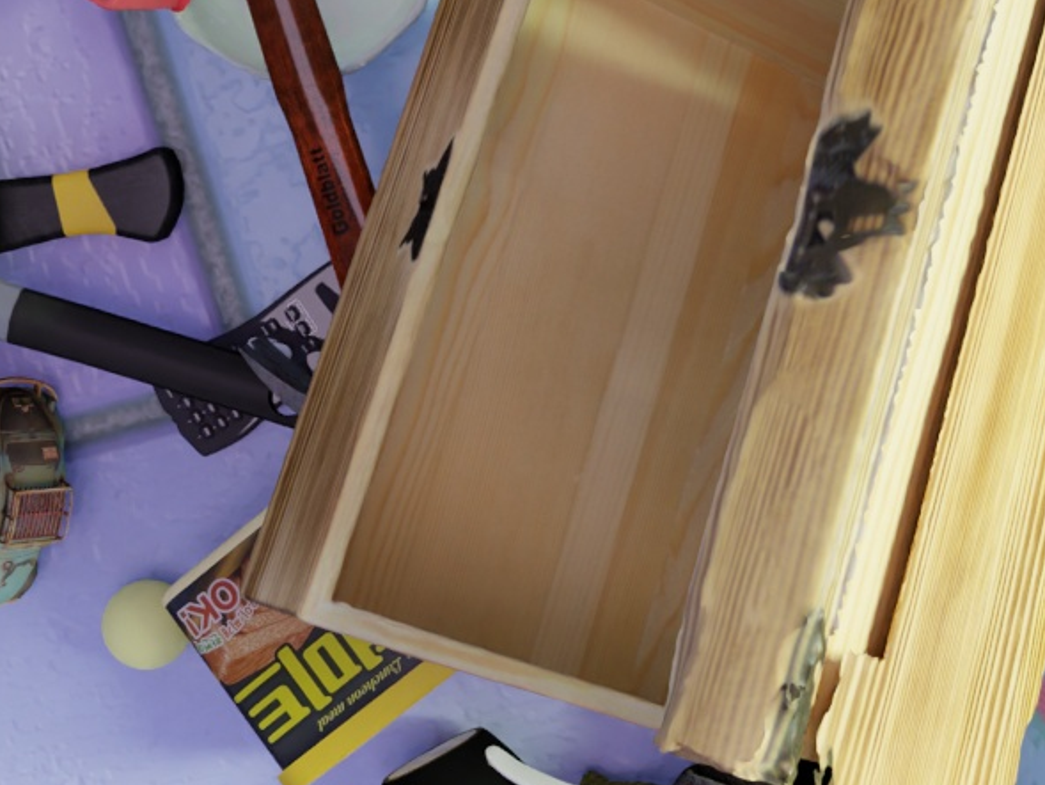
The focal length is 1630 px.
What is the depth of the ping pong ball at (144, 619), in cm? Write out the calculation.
Edges: (144, 578), (144, 670)
Actual size ≈ 4.1 cm
Size in the image = 670 − 578 = 92 px
Depth = focal length × actual size / size in the image = 1630 × 4.1 / 92 = 72.6 cm
